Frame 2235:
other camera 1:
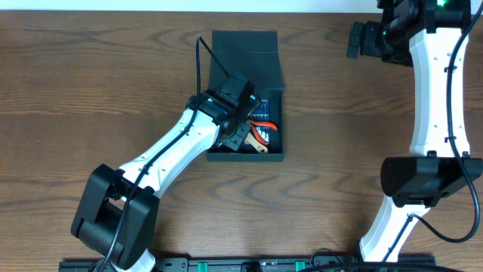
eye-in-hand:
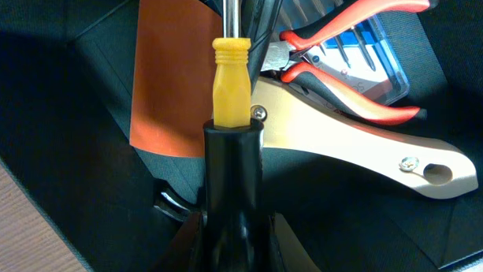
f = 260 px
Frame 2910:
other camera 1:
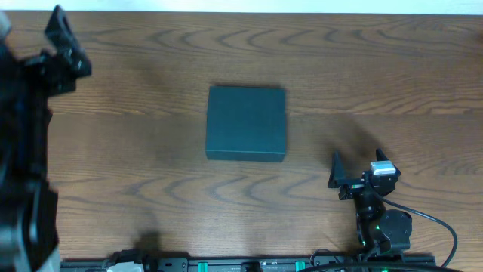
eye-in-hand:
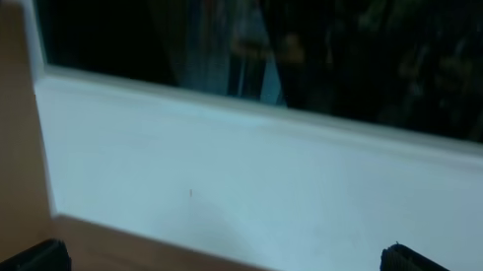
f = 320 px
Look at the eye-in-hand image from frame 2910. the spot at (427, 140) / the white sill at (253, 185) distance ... 31.9 cm.
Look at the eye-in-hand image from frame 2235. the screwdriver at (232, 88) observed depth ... 7.0 cm.
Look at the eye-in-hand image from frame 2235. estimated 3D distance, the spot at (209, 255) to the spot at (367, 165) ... 8.7 cm.
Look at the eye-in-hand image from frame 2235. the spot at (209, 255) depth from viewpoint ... 8.0 cm.
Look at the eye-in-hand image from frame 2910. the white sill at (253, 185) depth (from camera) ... 63.9 cm.
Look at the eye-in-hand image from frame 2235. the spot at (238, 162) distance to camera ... 7.0 cm.
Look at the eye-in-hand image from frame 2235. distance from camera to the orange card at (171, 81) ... 13.8 cm.
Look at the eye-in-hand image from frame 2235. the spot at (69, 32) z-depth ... 14.6 cm.
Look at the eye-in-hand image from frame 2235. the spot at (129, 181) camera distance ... 14.7 cm.
